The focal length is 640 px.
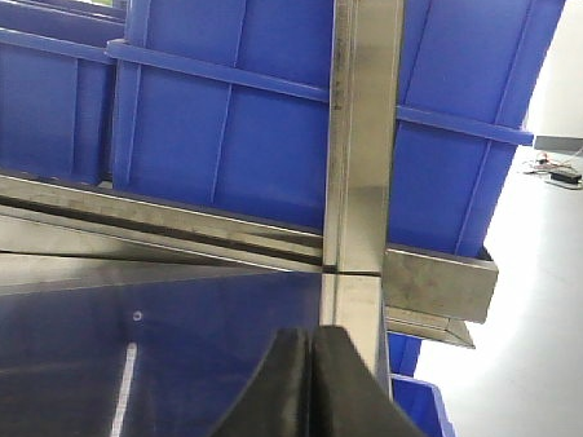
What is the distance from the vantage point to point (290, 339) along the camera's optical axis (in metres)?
0.114

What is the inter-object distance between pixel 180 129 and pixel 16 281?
23.9cm

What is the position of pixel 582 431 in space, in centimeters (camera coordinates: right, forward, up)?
(86.6, 189.3, -63.4)

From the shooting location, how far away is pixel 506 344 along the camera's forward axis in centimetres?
235.5

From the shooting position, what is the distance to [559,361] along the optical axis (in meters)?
2.248

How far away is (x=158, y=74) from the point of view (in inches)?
27.84

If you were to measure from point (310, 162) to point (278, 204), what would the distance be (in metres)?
0.065

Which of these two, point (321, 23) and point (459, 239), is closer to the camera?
point (321, 23)

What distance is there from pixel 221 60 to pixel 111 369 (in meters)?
0.372

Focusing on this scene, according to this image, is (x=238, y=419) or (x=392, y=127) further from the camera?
(x=392, y=127)

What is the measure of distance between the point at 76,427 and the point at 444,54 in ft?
1.666

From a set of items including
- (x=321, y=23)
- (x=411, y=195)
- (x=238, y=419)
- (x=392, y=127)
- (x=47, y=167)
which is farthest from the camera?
(x=47, y=167)

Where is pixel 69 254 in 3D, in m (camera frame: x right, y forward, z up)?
(-0.233, 0.679, -0.038)

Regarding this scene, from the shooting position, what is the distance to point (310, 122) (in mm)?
709

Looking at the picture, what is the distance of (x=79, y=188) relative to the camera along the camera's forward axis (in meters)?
0.716

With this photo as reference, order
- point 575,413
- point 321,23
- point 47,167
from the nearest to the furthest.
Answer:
1. point 321,23
2. point 47,167
3. point 575,413

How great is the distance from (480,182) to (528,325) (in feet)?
6.447

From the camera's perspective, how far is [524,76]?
2.249 feet

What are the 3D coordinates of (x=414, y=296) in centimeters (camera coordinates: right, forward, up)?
(14.0, 72.2, -8.9)

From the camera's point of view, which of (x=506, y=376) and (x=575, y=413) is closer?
(x=575, y=413)

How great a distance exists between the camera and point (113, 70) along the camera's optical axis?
0.756 meters

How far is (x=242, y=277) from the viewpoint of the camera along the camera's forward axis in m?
0.630

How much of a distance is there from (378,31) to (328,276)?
0.242 meters
